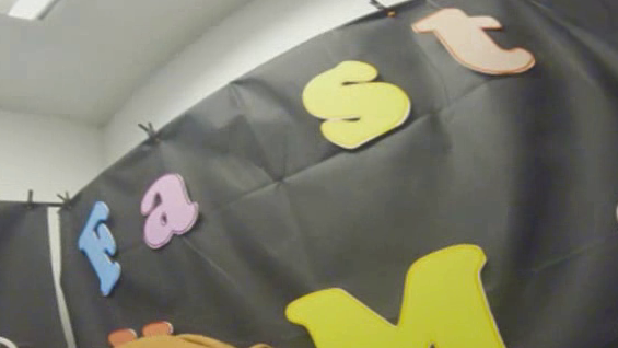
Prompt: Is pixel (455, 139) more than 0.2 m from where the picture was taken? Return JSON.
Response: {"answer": true}

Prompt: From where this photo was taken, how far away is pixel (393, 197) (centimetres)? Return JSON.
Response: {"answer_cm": 50.9}

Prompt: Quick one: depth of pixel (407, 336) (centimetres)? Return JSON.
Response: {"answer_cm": 44.7}

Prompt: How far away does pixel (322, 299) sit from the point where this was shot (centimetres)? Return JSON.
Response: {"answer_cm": 52.4}

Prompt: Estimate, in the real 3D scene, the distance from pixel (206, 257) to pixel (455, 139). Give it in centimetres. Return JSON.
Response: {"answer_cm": 55.6}

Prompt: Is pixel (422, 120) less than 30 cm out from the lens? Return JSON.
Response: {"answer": false}

